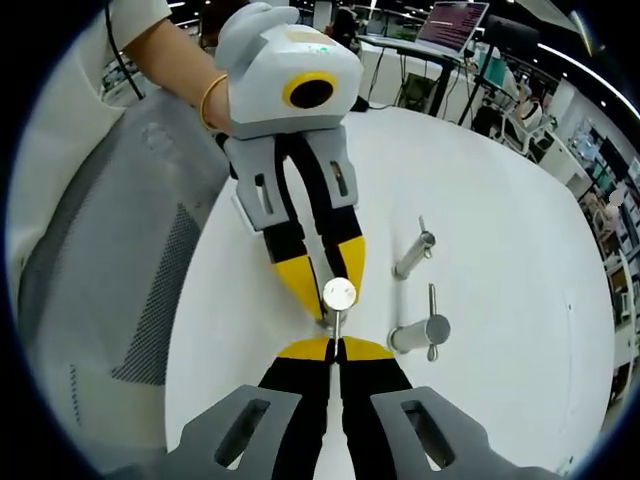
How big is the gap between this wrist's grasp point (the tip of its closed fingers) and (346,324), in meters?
0.046

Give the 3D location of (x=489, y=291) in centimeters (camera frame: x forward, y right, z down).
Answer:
(19.1, 18.5, 5.4)

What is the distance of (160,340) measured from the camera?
0.515 ft

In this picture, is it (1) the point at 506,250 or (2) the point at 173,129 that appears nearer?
(2) the point at 173,129

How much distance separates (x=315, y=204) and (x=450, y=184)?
0.790ft

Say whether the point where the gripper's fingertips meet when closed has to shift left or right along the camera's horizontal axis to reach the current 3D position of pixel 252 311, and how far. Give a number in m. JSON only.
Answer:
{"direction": "left", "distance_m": 0.071}

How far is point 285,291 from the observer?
181mm

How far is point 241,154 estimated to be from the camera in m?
0.112

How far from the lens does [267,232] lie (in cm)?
11.8

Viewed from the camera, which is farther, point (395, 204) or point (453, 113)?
point (453, 113)

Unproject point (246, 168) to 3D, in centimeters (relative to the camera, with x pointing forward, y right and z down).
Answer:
(11.4, -5.0, -4.5)

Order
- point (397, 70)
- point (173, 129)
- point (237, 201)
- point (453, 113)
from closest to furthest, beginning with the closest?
point (237, 201) → point (173, 129) → point (397, 70) → point (453, 113)

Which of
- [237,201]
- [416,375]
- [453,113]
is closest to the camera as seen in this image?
[237,201]

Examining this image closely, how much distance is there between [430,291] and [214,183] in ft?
0.891

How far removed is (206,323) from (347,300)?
131 mm

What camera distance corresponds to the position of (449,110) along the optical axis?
141.3 cm

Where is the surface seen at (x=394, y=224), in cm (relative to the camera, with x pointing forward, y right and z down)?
(22.7, 7.1, -2.3)

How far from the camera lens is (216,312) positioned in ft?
0.538

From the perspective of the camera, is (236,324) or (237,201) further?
(236,324)

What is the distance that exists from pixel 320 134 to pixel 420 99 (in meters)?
2.089

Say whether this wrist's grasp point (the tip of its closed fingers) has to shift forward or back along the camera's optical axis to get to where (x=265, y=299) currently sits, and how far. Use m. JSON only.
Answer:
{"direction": "forward", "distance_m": 0.050}

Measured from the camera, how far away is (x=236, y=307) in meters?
0.169

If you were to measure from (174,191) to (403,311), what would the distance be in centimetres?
27.4

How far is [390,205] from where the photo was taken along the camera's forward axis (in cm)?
24.2

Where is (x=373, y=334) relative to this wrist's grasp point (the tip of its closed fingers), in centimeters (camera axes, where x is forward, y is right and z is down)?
(4.0, 3.3, 1.4)

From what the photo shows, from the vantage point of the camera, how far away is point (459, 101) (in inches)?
50.58

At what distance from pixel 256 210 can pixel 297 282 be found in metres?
0.049
